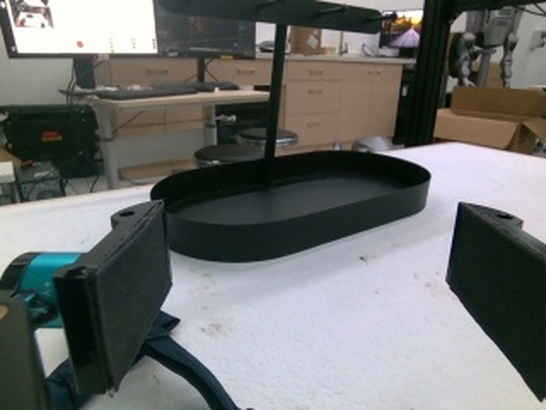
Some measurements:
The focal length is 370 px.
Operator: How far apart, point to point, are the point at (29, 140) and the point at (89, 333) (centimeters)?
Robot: About 289 cm.
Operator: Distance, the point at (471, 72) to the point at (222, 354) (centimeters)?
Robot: About 413 cm.
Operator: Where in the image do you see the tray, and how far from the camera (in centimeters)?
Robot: (296, 200), 39 cm
